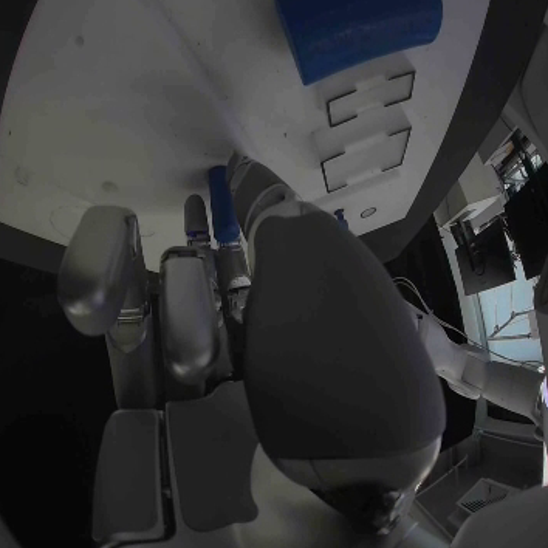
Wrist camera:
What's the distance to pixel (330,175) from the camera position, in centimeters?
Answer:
14.1 cm.
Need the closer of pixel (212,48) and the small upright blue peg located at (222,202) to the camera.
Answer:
Pixel (212,48).
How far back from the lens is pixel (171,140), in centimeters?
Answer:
9.2 cm.
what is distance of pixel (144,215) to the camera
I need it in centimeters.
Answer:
14.7 cm.
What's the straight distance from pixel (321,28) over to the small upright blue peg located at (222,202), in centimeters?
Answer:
9.2 cm.
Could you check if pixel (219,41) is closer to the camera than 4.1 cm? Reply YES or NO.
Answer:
NO.
